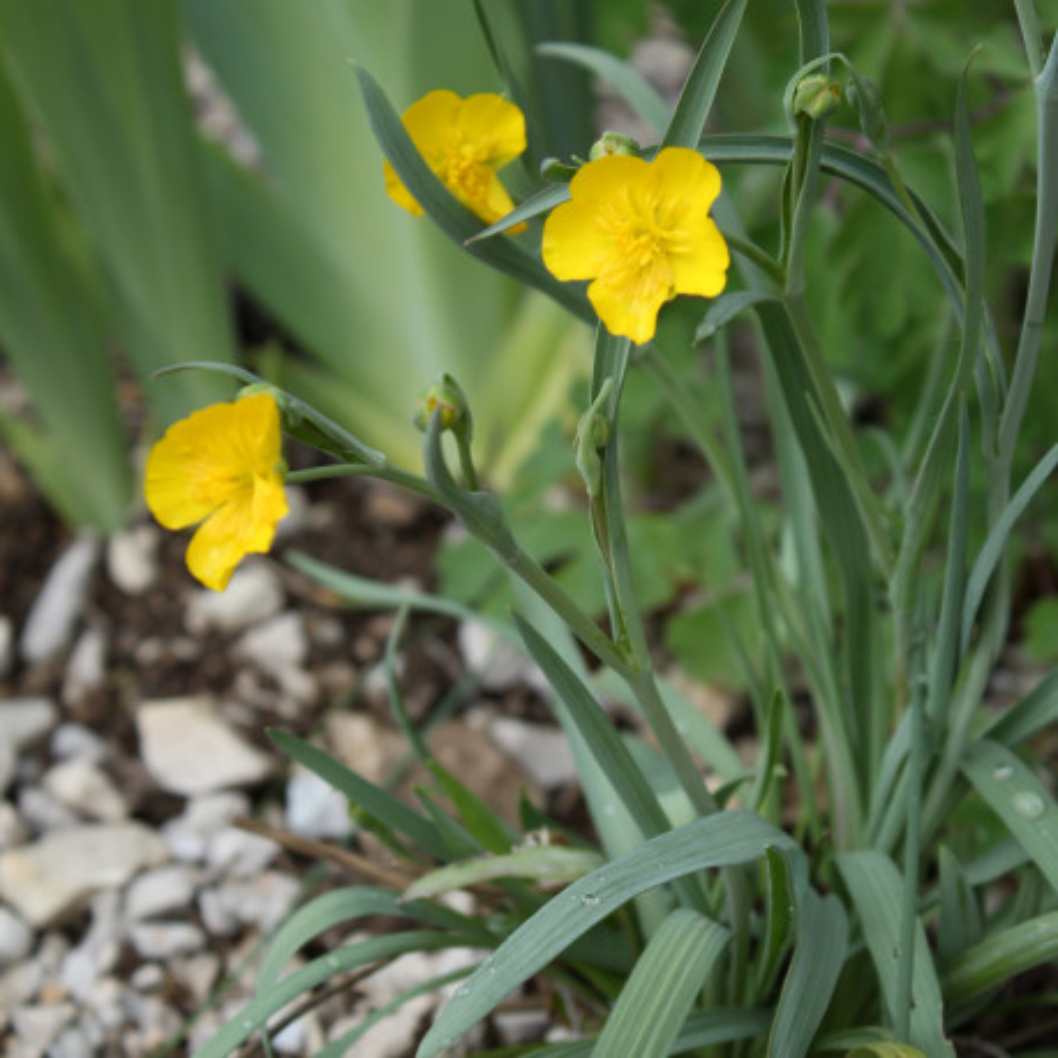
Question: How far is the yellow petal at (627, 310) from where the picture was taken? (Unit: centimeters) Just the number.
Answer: 26.4

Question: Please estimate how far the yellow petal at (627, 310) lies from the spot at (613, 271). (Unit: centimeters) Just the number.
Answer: 0.5

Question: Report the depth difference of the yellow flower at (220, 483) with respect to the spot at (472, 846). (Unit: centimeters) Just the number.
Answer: -8.2

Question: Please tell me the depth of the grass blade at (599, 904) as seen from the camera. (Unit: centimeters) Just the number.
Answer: 27.6

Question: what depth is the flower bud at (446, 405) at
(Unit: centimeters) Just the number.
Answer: 26.2

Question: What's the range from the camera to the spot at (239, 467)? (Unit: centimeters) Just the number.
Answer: 25.7

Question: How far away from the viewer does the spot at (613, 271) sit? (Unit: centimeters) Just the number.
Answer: 26.3

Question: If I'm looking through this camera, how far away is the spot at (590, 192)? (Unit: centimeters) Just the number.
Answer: 26.1

